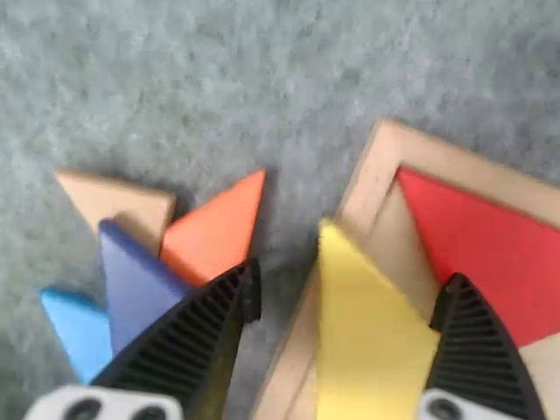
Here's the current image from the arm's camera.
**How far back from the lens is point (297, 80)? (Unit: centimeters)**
I'd say 12.8 centimeters.

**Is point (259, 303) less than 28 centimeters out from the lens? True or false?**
True.

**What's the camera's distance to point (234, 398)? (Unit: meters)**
Roughly 0.147 meters from the viewpoint.

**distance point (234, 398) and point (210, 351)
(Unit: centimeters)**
Roughly 6.9 centimeters in a straight line.

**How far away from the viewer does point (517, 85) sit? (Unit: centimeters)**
Close to 12.0 centimeters.

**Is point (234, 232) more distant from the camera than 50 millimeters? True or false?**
True.

